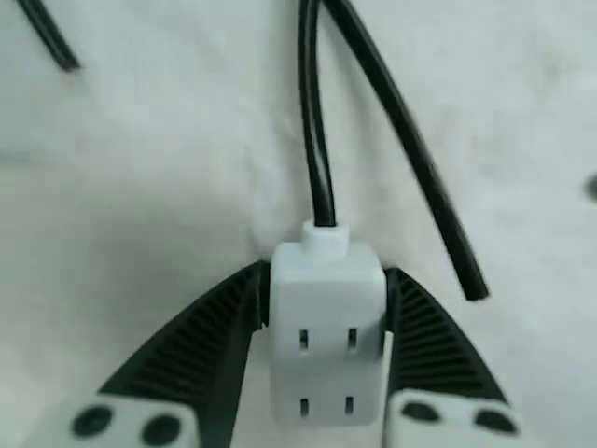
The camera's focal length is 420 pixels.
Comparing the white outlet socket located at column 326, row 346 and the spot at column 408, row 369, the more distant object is the white outlet socket located at column 326, row 346.
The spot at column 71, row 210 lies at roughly 14 centimetres from the camera.
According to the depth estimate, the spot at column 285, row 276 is 12 centimetres from the camera.
